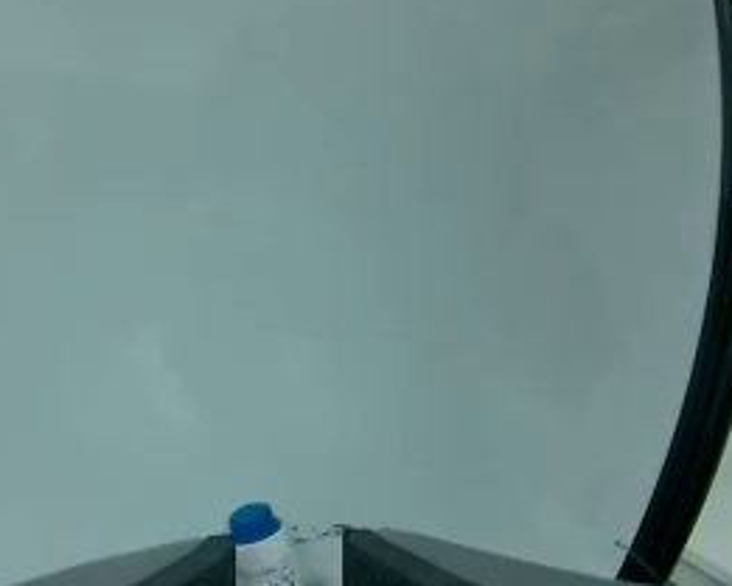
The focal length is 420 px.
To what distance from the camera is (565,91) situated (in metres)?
0.156

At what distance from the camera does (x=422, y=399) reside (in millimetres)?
141

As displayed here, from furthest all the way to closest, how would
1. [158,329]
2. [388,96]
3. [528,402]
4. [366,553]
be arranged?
[528,402] → [388,96] → [158,329] → [366,553]

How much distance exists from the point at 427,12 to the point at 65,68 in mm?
115

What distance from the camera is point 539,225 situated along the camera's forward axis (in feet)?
0.505

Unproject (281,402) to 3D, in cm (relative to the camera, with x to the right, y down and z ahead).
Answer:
(-2.5, 3.3, 12.3)

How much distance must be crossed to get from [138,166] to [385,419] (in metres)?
0.108

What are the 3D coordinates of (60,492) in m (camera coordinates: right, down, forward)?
(-0.091, 0.060, 0.098)

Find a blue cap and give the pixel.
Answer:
[256,522]

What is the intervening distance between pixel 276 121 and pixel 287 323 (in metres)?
0.059

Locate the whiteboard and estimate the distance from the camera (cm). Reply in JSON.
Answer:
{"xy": [113, 133], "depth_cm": 10.1}

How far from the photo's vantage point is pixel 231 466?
0.388 feet

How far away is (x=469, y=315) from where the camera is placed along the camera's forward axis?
0.145 meters

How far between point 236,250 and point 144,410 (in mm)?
54

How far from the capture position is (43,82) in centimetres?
9.2

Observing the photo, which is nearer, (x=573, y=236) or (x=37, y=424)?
(x=37, y=424)

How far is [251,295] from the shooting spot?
0.387 feet

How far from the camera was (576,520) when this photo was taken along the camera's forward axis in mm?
177

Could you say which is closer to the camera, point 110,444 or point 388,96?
point 110,444
